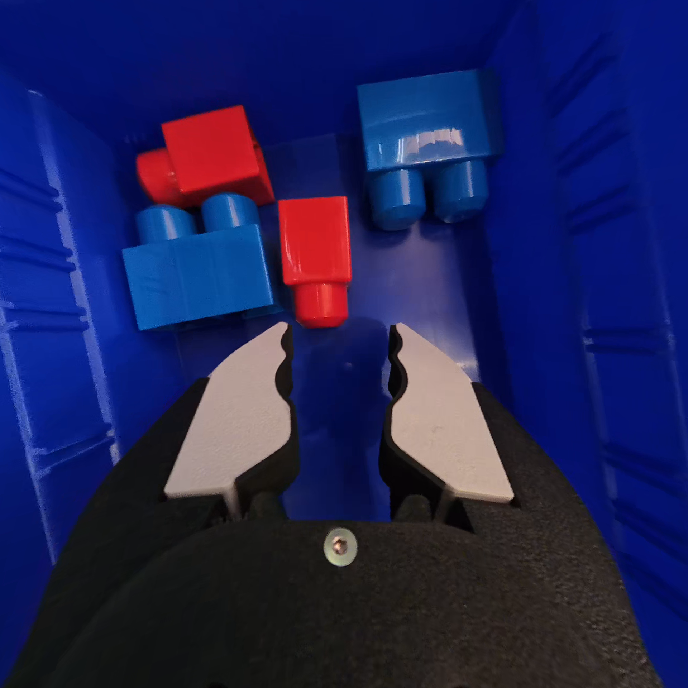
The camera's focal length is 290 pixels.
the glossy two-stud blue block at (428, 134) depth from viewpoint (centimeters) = 13.1
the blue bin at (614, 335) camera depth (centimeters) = 10.6
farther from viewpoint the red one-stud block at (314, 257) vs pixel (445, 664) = red one-stud block at (314, 257)
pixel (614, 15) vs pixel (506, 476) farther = pixel (614, 15)
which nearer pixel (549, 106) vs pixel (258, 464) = pixel (258, 464)
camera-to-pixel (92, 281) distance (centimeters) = 11.9
